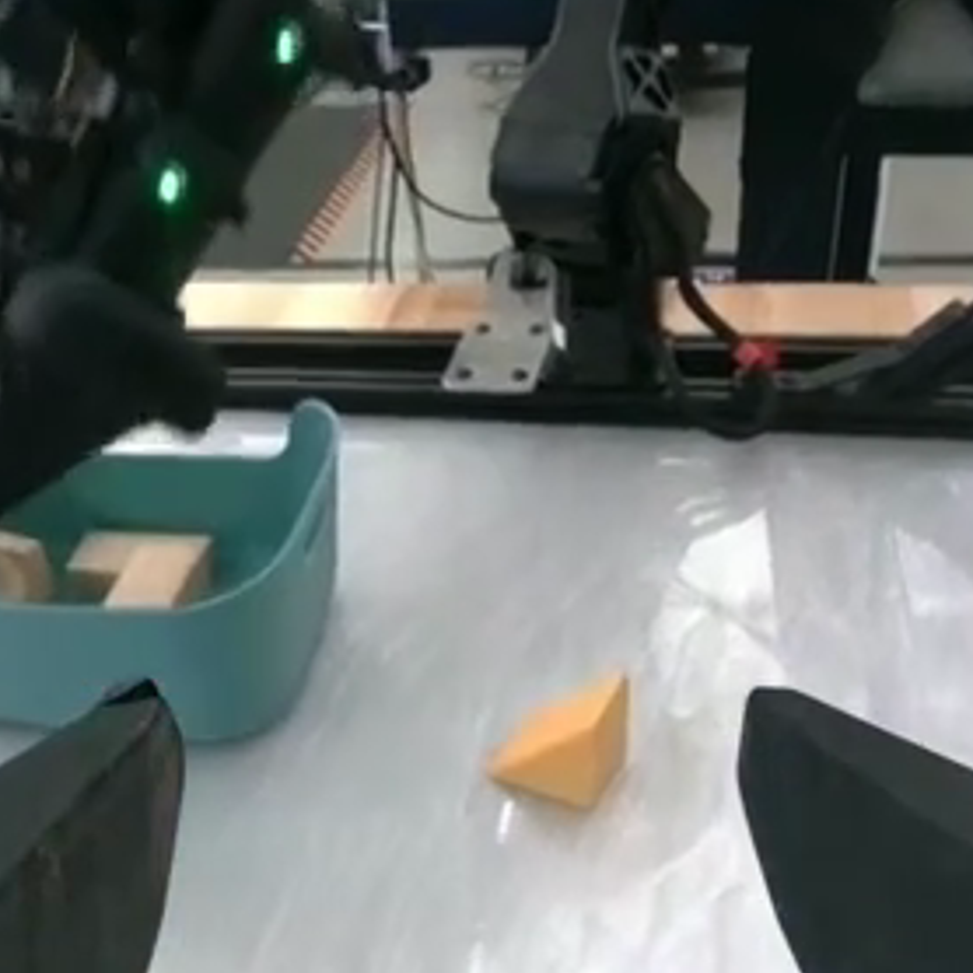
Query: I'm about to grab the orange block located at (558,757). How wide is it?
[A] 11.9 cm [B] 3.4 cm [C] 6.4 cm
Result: [B] 3.4 cm
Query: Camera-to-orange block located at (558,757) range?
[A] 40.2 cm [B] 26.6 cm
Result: [A] 40.2 cm
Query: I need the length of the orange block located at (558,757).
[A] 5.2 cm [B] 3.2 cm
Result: [A] 5.2 cm
